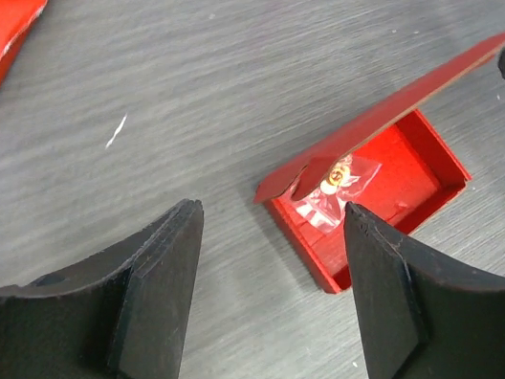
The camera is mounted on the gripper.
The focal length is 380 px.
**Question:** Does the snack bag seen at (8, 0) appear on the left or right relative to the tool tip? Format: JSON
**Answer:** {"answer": "left"}

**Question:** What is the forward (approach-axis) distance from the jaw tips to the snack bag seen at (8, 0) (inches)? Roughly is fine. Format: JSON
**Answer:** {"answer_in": 6}

